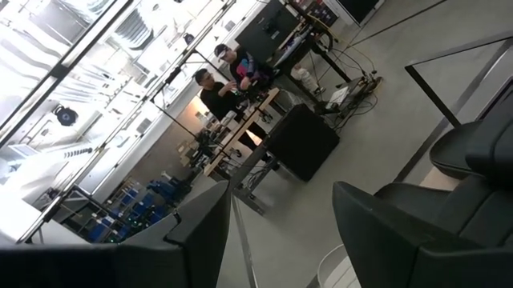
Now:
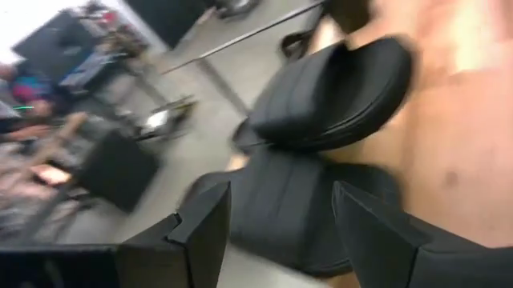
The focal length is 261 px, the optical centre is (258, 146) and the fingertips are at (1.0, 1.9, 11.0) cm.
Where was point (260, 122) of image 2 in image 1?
[480, 155]
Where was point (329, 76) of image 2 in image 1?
out of view
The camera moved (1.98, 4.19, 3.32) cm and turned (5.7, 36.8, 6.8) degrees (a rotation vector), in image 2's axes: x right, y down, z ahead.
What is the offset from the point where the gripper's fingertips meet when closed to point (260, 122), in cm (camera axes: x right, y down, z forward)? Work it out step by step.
Same point in image 1: (480, 155)
Lens distortion: small
With the camera's turn undone = (480, 155) rotated by (-5.7, -36.8, -6.8) degrees = (276, 165)
Parallax in y = 165 - 122 = 43 px
Pixels from centre = 165 - 146 = 19 px
Depth = (focal length * move down - pixels from centre * move ahead) / parallax = (261 * 4.19 - 19 * 3.32) / 43 = (1093.59 - 63.08) / 43 = 1030.51 / 43 = 24.0 cm
Right of the camera = (x - centre x) * depth / focal length = (260 - 258) * 24.0 / 261 = 0.2 cm
Down from the camera = (y - centre y) * depth / focal length = (122 - 146) * 24.0 / 261 = -2.2 cm
From the fingertips = (right, down, depth) - fingertips = (0.2, -2.2, 24.0) - (1.0, 1.9, 11.0) = (-0.8, -4.1, 13.0) cm
Between the fingers? no
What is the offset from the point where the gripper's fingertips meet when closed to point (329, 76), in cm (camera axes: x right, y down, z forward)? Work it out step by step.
Same point in image 1: out of view, so can't triangulate
Depth by eye: about 22.4 cm
Right of the camera = (x - centre x) * depth / focal length = (329 - 258) * 22.4 / 261 = 6.1 cm
Down from the camera = (y - centre y) * depth / focal length = (76 - 146) * 22.4 / 261 = -6.0 cm
From the fingertips = (right, down, depth) - fingertips = (6.1, -6.0, 22.4) - (1.0, 1.9, 11.0) = (5.1, -7.9, 11.4) cm
Between the fingers? no
